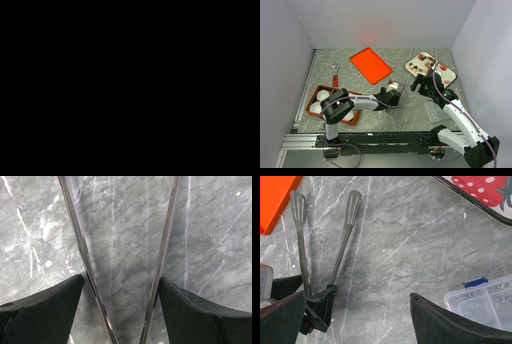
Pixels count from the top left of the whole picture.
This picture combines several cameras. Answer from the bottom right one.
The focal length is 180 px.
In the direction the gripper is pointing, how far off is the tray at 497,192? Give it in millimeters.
151

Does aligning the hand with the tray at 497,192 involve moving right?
Yes

